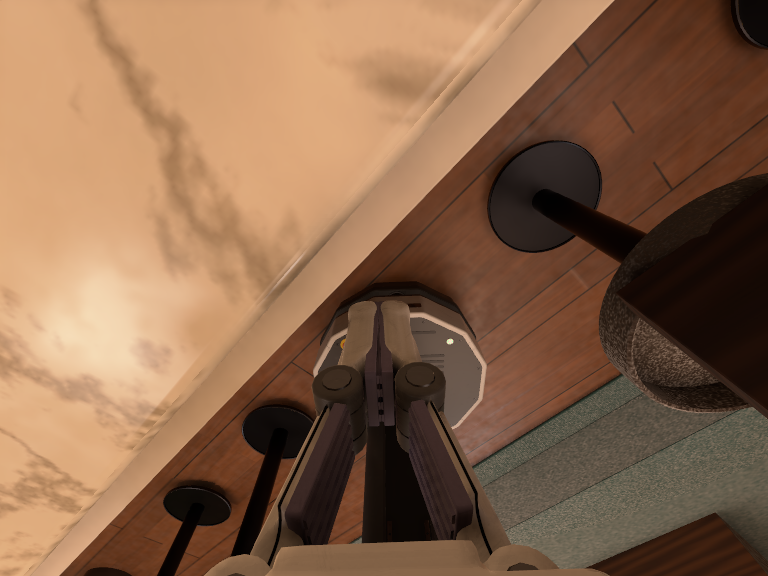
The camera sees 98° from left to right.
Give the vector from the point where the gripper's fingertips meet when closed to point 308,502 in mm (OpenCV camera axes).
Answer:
(-14, 22, -65)

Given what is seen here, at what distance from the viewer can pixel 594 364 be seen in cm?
138.0

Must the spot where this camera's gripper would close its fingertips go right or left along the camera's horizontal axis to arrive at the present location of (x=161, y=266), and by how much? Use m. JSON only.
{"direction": "left", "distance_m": 0.082}

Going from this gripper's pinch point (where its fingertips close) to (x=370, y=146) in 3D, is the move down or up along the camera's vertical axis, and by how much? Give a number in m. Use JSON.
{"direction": "up", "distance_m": 0.068}

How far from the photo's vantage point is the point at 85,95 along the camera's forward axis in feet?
0.331

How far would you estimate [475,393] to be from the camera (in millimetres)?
1106

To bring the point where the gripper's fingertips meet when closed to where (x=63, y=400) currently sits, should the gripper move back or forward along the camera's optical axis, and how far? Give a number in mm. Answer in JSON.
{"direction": "forward", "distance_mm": 23}

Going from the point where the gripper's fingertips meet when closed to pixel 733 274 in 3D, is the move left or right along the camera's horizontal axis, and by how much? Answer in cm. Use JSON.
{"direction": "right", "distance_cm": 35.1}

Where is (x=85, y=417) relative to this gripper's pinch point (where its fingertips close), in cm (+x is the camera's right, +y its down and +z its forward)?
(-14.3, 4.0, 2.8)

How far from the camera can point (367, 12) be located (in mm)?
92

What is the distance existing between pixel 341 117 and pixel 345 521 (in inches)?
88.84

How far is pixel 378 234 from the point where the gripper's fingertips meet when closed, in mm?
117

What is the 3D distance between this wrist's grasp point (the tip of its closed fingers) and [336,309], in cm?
103.3

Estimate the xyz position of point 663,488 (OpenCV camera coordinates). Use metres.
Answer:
(1.432, 1.027, 1.724)

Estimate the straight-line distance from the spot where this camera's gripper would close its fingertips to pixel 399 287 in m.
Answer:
0.972

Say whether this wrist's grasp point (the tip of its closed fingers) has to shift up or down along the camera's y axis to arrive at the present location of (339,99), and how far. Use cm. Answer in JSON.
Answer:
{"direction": "up", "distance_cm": 7.9}

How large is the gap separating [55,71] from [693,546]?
2.849 meters

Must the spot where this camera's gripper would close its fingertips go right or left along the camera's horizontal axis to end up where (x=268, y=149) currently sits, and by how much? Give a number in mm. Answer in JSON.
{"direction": "left", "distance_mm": 35}

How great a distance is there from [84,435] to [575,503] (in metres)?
2.255

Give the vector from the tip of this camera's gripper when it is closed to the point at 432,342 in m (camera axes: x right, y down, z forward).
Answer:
(0.147, 0.142, 0.877)
